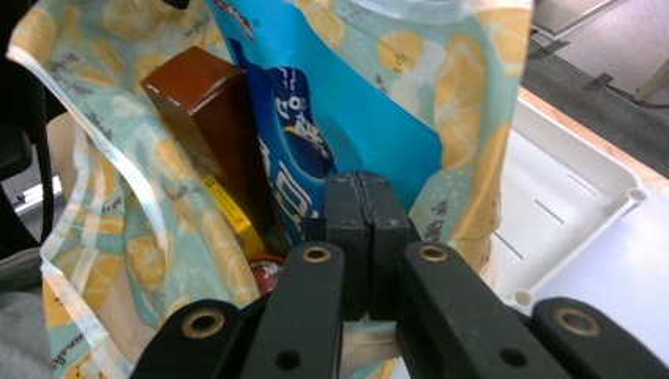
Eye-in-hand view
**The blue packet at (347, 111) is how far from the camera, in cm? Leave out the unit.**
14.4

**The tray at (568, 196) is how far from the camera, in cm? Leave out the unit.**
36.5

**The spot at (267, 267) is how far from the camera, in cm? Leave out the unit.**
27.1

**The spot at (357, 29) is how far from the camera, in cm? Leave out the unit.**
12.7

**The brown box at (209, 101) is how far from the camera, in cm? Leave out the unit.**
21.5

